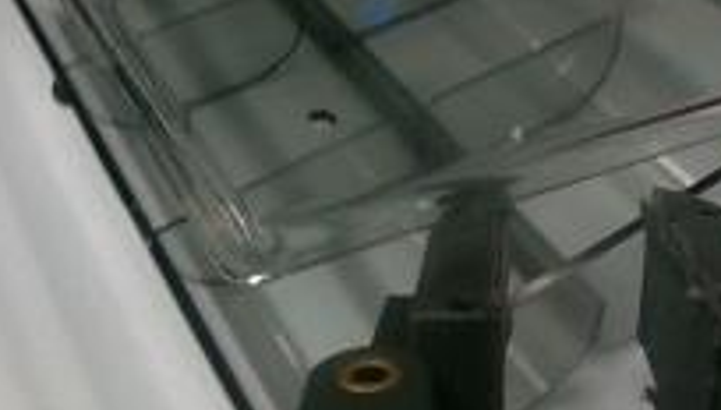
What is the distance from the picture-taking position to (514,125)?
0.638 feet

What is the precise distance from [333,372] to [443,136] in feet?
0.416

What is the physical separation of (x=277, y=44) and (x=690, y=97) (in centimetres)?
11.0

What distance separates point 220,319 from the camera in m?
0.165

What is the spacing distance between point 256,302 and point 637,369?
0.265 ft

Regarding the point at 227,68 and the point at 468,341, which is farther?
the point at 227,68

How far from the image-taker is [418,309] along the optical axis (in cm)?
7.5

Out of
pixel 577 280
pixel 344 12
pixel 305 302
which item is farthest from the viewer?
pixel 344 12

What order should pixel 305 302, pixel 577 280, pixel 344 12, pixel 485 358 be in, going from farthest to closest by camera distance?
pixel 344 12
pixel 305 302
pixel 577 280
pixel 485 358

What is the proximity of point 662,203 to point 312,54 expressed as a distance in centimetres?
14.2

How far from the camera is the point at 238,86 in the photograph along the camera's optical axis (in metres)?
0.214

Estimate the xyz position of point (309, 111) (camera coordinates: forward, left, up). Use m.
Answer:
(0.206, 0.012, 0.024)

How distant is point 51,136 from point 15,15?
0.187 ft

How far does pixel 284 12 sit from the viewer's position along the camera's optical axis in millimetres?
217

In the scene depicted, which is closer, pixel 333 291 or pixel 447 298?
pixel 447 298

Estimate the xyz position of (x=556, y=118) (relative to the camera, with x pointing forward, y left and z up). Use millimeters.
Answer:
(195, -51, 23)

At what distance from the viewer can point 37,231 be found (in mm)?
191

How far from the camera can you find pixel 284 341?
0.161m

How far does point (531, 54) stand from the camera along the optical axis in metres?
0.212

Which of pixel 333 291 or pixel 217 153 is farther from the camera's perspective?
pixel 217 153

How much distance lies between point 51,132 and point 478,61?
113 mm

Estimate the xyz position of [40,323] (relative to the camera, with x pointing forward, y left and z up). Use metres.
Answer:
(0.174, 0.065, -0.025)

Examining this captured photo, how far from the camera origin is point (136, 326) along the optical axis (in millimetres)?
170
